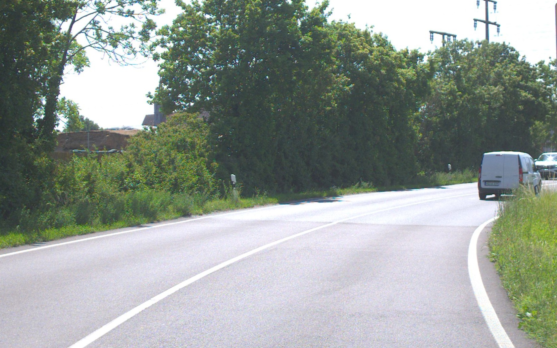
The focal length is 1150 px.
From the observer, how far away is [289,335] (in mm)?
10187

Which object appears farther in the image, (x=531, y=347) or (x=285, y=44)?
(x=285, y=44)

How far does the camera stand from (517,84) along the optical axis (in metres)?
73.1

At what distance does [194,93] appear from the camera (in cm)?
4245

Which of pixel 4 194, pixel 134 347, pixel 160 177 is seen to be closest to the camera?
pixel 134 347

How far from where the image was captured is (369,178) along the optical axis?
52313 mm

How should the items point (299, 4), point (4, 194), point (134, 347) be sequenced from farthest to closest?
point (299, 4), point (4, 194), point (134, 347)

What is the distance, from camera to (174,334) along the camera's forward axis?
1010 cm

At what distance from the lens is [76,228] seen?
2170cm

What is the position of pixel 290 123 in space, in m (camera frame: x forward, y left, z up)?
(44.96, -0.45, 1.97)

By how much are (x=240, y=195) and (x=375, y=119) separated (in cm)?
1979

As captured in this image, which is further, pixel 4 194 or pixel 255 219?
pixel 255 219

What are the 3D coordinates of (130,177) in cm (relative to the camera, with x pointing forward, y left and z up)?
(3185, 411, -10)

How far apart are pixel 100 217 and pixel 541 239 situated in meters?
9.93

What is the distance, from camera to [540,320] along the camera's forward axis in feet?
34.6

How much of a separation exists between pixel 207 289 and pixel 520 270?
4072 millimetres

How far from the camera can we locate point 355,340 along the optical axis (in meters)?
9.91

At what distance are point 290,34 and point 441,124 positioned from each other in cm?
2415

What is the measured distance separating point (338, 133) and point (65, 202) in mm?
23659

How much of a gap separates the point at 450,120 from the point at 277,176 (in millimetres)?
23982

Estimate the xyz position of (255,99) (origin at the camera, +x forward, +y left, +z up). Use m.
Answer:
(41.80, 0.83, 2.70)

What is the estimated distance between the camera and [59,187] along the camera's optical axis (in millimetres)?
26938

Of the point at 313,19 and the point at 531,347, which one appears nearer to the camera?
the point at 531,347
